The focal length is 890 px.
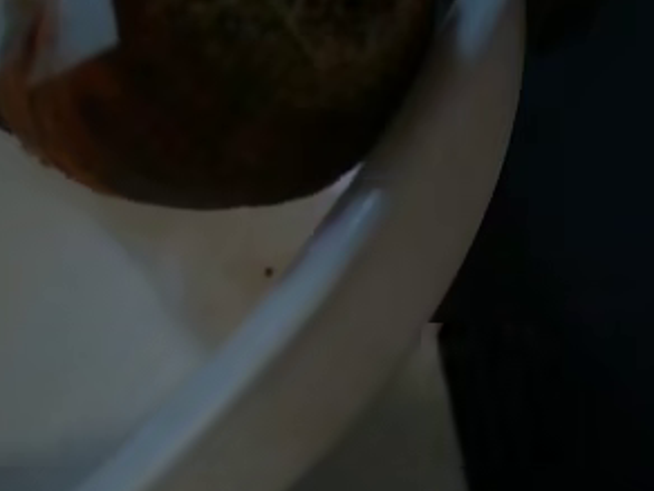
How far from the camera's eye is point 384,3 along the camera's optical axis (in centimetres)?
6.5

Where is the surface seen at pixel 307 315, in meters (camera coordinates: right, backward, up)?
(-0.001, -0.064, -0.005)

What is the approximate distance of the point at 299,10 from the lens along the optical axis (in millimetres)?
64

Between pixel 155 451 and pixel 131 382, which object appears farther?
pixel 131 382

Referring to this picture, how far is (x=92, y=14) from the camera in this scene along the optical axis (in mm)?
66

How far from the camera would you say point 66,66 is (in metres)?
0.067

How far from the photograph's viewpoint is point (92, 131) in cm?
6.9

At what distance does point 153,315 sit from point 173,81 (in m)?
0.080

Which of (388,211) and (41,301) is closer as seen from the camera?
(388,211)

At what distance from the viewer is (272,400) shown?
0.222 feet

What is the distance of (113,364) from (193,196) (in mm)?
72

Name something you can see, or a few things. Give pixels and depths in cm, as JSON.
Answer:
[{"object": "white bowl", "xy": [43, 371], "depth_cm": 14.4}]

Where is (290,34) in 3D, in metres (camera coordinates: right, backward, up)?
(-0.003, -0.064, 0.015)

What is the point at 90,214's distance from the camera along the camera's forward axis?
15.3 cm

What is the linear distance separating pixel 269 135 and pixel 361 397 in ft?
0.088

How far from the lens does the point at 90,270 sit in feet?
0.486
